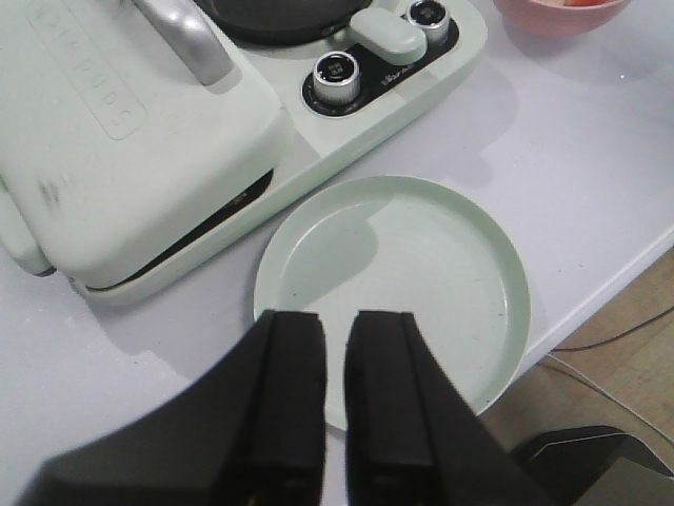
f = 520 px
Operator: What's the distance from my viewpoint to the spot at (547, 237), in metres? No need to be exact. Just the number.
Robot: 0.38
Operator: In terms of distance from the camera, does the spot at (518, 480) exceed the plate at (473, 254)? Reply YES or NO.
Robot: NO
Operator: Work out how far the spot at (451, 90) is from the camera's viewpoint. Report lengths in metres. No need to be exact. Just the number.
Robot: 0.40
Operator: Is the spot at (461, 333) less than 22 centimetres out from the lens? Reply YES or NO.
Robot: NO
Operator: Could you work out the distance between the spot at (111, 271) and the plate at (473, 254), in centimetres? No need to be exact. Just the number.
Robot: 24
